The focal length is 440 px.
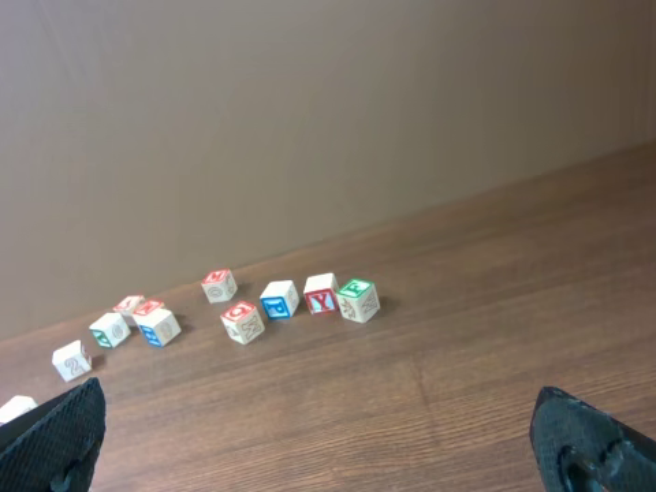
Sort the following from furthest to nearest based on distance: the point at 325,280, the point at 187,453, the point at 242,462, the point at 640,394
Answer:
the point at 325,280 → the point at 187,453 → the point at 242,462 → the point at 640,394

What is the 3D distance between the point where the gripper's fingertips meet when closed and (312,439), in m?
0.26

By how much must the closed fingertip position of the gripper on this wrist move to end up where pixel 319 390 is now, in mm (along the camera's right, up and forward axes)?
(-5, -86, 276)

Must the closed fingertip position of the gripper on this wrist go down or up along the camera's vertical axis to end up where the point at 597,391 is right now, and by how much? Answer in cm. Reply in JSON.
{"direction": "down", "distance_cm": 6.2}

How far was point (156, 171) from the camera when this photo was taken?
1.879 feet

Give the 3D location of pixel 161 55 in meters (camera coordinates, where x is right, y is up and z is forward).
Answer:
(-0.197, 0.226, 0.517)

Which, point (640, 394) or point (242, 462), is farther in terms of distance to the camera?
point (242, 462)

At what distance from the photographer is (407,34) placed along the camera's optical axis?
0.54 metres

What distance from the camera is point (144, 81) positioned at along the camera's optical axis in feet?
1.73

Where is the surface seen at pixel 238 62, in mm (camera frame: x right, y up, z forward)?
(-108, 221, 529)

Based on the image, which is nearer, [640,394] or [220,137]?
[640,394]

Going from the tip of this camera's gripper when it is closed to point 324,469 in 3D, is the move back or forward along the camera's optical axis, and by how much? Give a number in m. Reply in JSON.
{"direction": "forward", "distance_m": 0.207}

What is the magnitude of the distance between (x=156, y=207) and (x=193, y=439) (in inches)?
13.26

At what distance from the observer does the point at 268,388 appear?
390 millimetres

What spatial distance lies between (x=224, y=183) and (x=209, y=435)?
333mm

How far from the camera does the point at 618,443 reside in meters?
0.07

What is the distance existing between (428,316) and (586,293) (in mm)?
136

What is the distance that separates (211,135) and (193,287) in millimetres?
211

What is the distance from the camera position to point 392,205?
2.051 ft

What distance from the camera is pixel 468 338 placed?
0.38 m

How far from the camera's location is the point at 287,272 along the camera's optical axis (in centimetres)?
57.9

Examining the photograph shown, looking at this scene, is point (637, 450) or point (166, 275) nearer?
point (637, 450)

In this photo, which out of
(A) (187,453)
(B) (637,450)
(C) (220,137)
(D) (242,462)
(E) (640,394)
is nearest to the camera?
(B) (637,450)

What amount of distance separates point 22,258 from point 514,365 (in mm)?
630

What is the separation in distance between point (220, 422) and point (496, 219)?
1.285 feet

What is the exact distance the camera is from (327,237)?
0.64m

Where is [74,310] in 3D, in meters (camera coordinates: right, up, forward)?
(-0.375, -0.096, 0.644)
